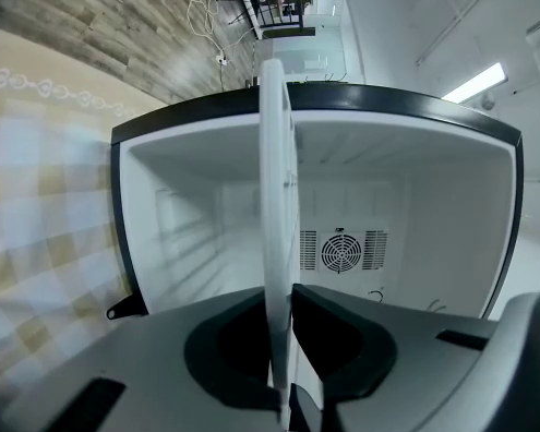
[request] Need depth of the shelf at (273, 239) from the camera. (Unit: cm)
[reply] 8 centimeters
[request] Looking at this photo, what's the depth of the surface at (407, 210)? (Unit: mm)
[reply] 228 millimeters
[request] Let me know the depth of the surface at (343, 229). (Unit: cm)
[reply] 26 centimeters
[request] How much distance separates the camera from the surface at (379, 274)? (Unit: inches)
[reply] 10 inches
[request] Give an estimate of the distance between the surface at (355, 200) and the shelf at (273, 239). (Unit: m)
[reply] 0.22 meters
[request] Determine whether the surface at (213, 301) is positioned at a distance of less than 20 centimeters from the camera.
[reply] yes
